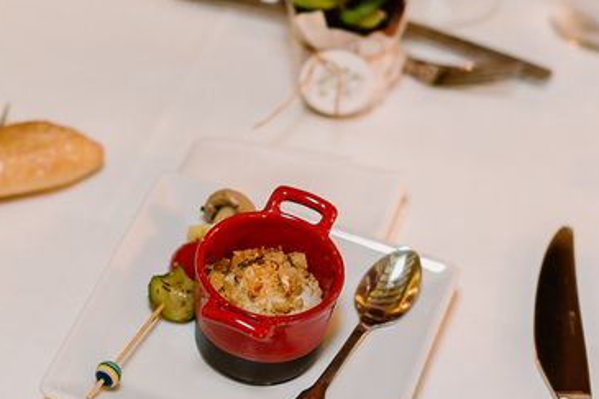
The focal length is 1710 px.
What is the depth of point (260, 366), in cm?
70.9
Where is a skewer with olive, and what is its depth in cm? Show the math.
Pixel: (174, 284)
Edges: (94, 398), (237, 191)
Apparent span = √((237 - 94)² + (398 - 191)²) = 252 px
Physical span ≈ 10.8 cm
Depth = focal length · physical span / apparent span = 1710 · 10.8 / 252 = 73.3 cm
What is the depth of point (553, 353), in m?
0.75
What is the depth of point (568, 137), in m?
0.87
